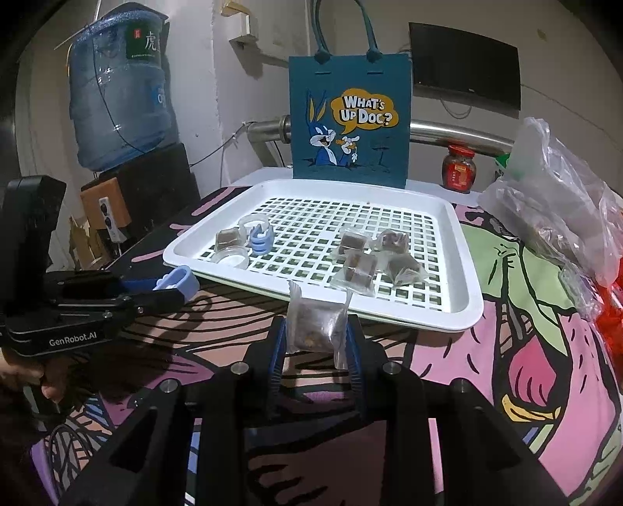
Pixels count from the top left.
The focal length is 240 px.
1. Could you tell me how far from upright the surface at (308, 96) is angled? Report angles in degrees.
roughly 2 degrees
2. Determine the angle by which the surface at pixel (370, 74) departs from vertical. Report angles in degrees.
roughly 5 degrees
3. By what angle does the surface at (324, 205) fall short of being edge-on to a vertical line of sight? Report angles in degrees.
roughly 88 degrees
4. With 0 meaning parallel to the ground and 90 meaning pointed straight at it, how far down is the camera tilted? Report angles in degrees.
roughly 34 degrees
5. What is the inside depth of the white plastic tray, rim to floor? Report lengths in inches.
roughly 1.1 inches
